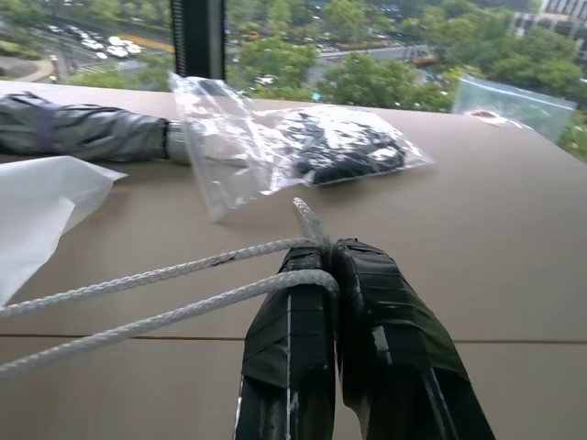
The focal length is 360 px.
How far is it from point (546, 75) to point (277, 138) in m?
1.068

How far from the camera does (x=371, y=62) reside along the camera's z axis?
1.041m

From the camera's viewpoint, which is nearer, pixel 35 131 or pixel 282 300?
pixel 282 300

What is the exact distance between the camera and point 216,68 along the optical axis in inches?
25.93

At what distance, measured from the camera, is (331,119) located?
17.11 inches

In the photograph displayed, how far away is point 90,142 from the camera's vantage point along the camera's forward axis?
31.2 cm

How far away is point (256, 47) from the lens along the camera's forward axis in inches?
40.01

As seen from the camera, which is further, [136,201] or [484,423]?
[136,201]

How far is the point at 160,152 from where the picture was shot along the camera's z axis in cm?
31.7

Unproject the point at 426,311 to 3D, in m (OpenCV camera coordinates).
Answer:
(0.025, 0.017, 0.065)

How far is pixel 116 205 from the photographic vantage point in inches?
10.40

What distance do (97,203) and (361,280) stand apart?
24.1 centimetres

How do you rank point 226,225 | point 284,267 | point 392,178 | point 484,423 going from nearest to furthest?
point 484,423 < point 284,267 < point 226,225 < point 392,178

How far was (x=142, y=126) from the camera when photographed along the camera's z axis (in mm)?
317

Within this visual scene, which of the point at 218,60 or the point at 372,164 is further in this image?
the point at 218,60

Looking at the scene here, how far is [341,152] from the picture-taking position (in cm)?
35.1

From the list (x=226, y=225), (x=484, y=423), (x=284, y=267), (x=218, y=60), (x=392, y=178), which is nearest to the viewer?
(x=484, y=423)

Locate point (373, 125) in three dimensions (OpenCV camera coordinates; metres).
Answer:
(0.103, -0.113, 0.435)

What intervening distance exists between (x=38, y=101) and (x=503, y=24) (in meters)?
1.144

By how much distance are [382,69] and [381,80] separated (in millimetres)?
31

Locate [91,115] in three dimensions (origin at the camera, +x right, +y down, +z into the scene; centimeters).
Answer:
(-17.0, -8.9, 31.1)

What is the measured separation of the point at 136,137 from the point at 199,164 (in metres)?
0.069

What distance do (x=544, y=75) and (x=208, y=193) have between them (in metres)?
1.188
